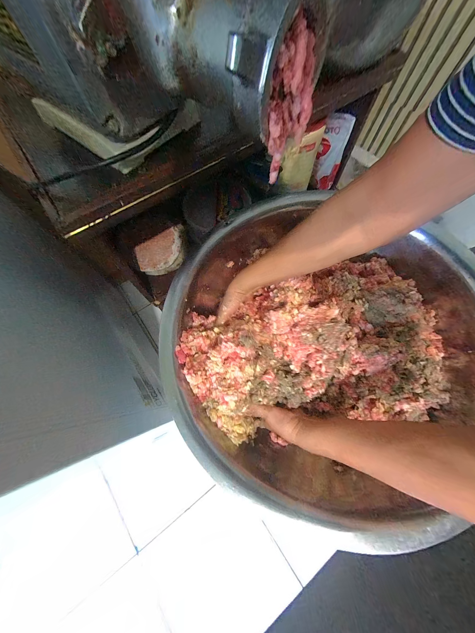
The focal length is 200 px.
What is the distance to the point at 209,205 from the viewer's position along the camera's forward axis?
1.669 feet

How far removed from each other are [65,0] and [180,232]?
39.3 cm

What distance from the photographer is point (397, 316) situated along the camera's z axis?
37.4 cm

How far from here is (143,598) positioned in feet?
2.167

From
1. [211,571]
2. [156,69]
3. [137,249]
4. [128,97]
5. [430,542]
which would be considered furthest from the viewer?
[211,571]

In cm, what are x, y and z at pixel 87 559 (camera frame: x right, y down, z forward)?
(-50.8, 82.3, 69.2)

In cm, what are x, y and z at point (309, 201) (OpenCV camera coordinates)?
(16.6, -26.3, 46.7)

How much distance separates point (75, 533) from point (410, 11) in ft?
5.210

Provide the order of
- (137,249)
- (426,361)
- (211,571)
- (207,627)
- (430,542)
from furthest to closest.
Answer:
(211,571) > (207,627) > (137,249) > (426,361) > (430,542)

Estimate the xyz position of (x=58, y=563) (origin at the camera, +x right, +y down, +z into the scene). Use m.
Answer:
(-0.585, 0.806, 0.665)

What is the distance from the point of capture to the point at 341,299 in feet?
1.212

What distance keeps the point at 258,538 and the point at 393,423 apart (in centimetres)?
88.6

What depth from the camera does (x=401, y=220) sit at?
0.238 meters

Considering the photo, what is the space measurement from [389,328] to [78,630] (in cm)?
120.3

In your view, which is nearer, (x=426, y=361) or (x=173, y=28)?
(x=173, y=28)

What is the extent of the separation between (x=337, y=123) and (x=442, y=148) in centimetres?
45.6

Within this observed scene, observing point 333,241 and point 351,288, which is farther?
point 351,288

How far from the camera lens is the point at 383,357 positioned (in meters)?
0.336

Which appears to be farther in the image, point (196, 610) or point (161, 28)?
point (196, 610)

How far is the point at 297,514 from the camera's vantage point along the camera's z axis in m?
0.290

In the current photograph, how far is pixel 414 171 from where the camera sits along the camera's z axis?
20.7cm

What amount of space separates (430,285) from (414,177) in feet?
1.394

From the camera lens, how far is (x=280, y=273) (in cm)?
35.8
